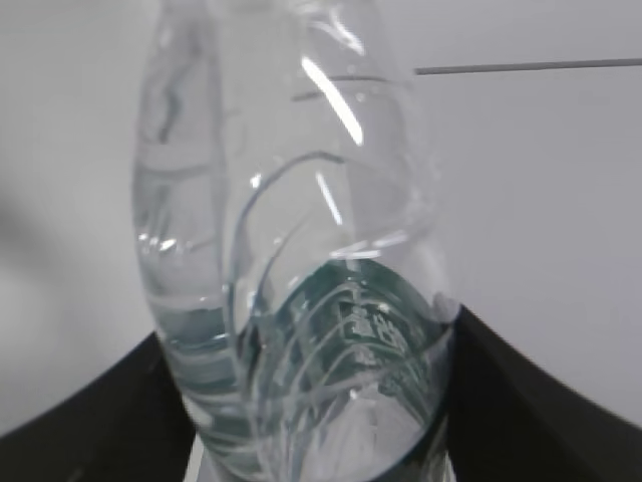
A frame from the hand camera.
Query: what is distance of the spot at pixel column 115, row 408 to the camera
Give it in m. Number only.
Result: 0.076
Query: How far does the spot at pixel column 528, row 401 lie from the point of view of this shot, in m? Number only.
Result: 0.076
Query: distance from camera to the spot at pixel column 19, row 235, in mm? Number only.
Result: 218
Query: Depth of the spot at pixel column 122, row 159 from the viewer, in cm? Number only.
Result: 28.3
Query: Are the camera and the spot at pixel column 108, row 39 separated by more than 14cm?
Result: Yes.
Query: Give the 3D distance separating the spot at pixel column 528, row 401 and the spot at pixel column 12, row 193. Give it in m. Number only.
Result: 0.219
